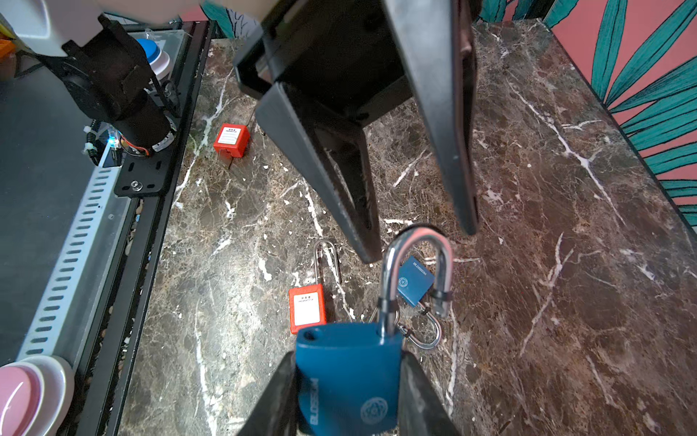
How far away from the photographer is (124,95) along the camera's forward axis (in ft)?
0.97

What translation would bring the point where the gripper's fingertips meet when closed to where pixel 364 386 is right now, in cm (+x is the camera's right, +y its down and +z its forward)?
(0.7, -0.1, -1.4)

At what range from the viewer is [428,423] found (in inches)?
2.28

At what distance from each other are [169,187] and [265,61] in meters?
0.34

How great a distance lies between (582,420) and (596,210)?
9.89 inches

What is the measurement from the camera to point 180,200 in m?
0.35

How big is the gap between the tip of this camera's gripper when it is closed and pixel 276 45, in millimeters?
120

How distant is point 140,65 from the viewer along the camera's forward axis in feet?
1.00

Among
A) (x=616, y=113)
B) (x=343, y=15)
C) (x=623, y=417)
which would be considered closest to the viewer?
(x=343, y=15)

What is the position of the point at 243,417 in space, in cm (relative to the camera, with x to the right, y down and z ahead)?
(-10.4, 18.4, 25.0)

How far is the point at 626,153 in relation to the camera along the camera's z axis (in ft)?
1.25

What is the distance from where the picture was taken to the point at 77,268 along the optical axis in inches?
12.24

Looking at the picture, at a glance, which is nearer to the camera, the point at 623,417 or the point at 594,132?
the point at 623,417

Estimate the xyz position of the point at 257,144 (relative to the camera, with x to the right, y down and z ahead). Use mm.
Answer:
(-142, -120, 395)

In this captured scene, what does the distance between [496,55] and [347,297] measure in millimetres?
525

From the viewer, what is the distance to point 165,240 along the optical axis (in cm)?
32.9

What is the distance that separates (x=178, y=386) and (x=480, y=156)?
0.48m

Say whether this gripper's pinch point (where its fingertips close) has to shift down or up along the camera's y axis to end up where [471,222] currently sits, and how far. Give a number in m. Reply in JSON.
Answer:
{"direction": "up", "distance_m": 0.051}

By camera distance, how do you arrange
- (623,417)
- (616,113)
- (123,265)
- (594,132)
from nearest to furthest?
(623,417) → (123,265) → (594,132) → (616,113)

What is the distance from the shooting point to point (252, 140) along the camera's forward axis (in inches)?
15.68

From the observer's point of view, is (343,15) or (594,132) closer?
(343,15)

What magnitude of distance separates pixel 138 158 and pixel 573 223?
63.2 cm

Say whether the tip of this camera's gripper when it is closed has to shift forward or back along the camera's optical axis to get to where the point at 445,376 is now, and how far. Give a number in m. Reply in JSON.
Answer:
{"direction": "forward", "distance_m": 0.169}

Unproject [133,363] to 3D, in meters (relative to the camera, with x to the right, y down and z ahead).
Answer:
(-0.236, 0.145, 0.272)

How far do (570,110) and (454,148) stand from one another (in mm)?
515

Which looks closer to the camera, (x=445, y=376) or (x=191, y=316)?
(x=445, y=376)

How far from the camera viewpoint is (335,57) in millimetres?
97
